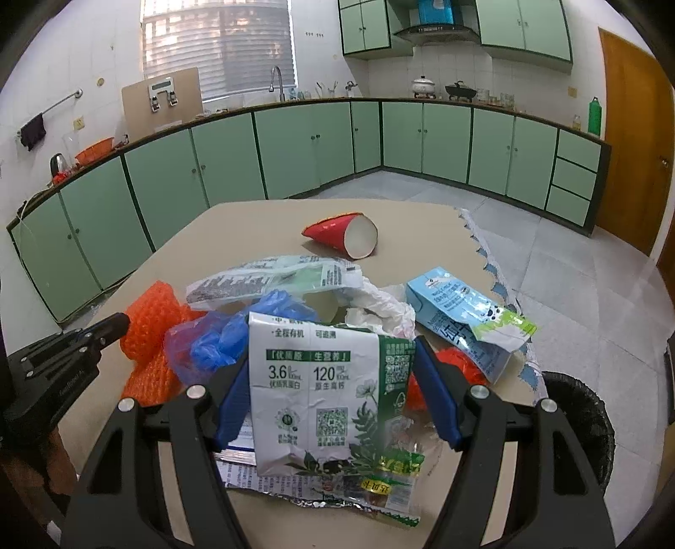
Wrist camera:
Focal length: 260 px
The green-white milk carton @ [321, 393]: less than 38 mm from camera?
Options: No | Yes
No
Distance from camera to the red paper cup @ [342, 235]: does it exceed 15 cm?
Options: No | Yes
Yes
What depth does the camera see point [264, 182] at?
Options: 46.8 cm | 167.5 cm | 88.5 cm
167.5 cm
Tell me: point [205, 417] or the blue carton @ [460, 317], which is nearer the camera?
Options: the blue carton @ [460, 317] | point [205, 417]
point [205, 417]
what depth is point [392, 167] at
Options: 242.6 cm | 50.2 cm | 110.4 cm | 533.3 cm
242.6 cm
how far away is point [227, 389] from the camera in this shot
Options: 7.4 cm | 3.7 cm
7.4 cm
